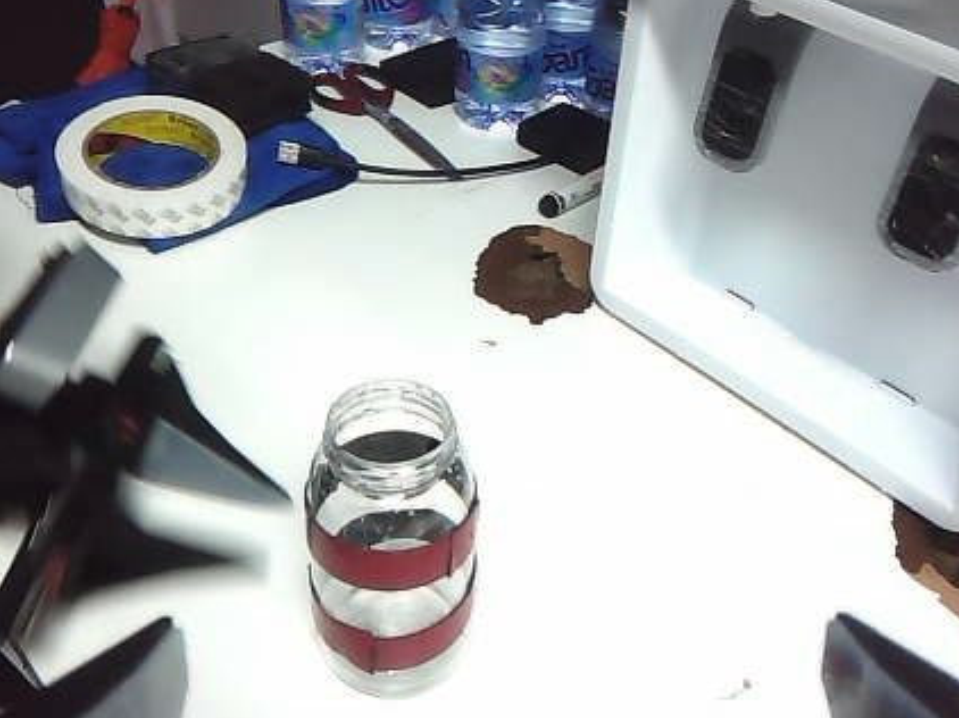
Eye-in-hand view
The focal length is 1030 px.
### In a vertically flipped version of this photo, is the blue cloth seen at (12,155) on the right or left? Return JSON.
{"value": "left"}

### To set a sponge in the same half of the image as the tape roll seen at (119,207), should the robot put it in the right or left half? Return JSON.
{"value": "left"}

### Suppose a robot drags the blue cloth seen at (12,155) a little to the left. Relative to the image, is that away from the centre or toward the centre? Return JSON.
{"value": "away from the centre"}

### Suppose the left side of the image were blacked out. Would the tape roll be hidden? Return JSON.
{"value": "yes"}

